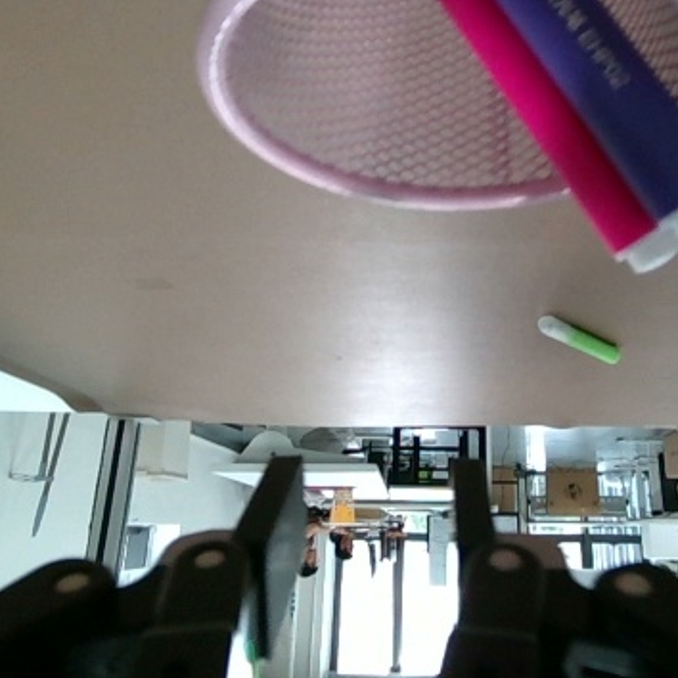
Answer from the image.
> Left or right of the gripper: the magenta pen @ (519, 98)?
right
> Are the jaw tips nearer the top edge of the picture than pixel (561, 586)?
yes
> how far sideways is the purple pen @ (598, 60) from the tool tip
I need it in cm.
right 4cm
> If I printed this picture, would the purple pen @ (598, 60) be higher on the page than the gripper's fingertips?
yes
